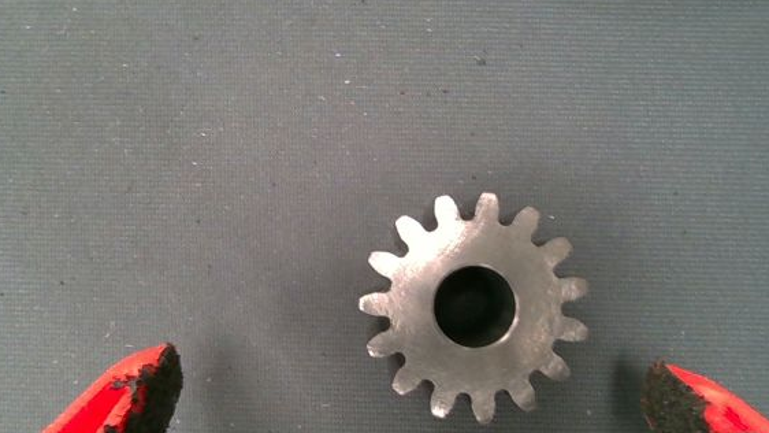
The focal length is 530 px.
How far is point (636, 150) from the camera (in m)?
0.121
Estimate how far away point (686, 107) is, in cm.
12.1
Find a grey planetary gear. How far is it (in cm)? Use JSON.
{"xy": [475, 298], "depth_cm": 11.0}
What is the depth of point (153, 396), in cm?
8.5
